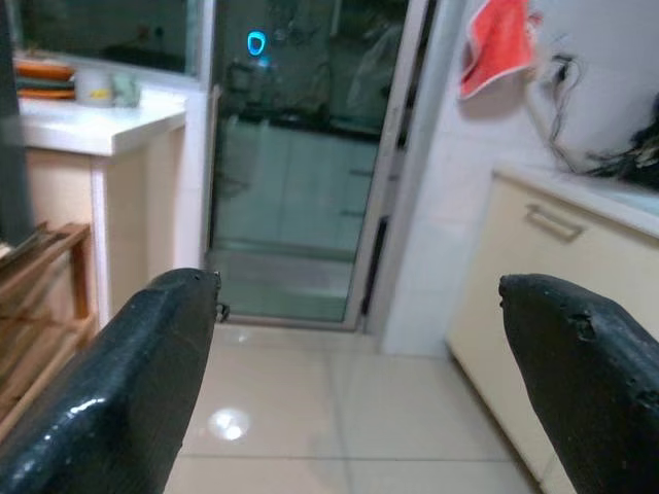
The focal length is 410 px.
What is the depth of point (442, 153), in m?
1.196
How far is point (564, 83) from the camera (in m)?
1.117
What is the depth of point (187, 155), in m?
1.120
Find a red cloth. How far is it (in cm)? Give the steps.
Position in the image: (499, 40)
Opposite edges: (471, 49), (532, 49)
Size in the image = 532 − 471 = 61 px
Real size ≈ 15.0 cm
Depth = focal length × real size / size in the image = 410 × 15.0 / 61 = 100.8 cm
